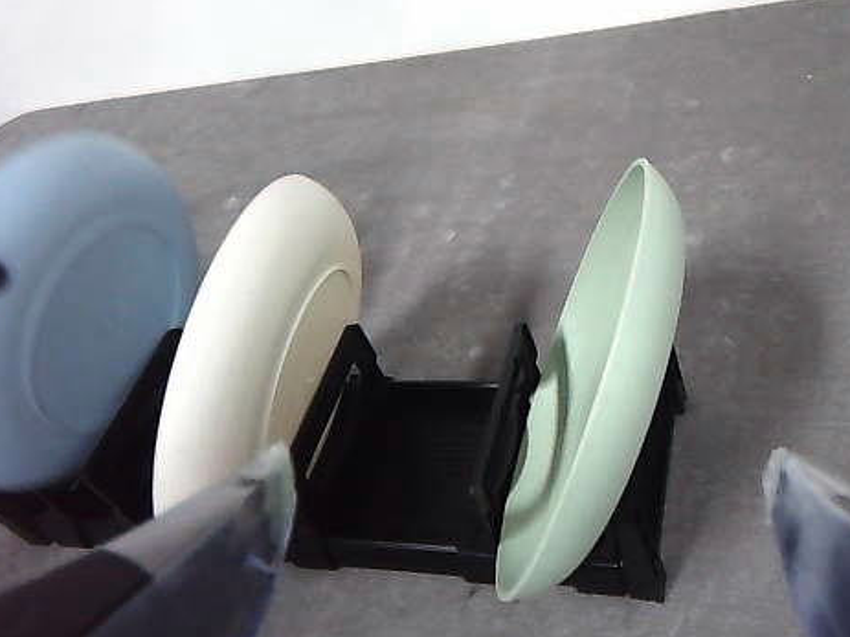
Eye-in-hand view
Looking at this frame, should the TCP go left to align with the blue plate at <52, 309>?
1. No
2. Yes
2
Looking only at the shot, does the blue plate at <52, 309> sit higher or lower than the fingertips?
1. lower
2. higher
2
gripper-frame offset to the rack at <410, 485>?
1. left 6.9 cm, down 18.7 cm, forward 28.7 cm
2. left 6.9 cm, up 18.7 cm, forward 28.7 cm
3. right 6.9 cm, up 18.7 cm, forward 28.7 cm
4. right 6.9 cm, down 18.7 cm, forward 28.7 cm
1
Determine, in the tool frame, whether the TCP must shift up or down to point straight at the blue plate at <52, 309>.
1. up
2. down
2
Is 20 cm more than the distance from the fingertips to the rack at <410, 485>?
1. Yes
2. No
2
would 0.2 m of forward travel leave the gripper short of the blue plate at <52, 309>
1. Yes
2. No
1
